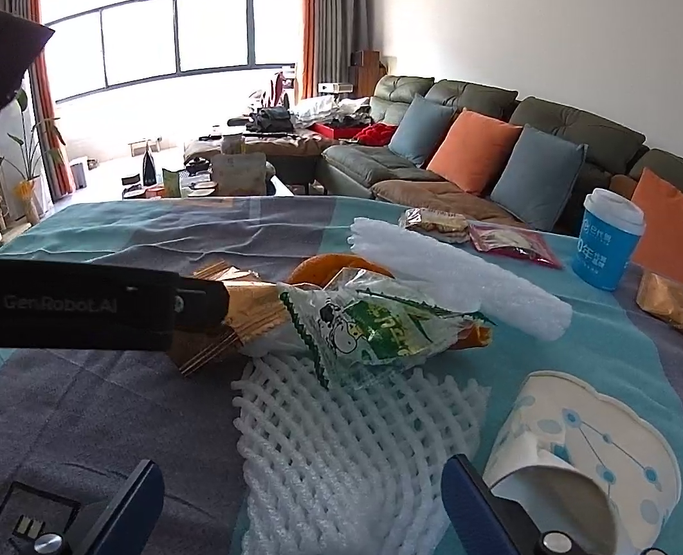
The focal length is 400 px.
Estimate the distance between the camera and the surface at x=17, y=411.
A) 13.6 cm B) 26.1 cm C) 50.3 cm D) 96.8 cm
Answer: A
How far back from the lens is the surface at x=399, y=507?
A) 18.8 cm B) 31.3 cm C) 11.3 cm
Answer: C
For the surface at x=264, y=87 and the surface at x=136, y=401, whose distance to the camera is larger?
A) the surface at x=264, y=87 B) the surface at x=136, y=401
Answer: A
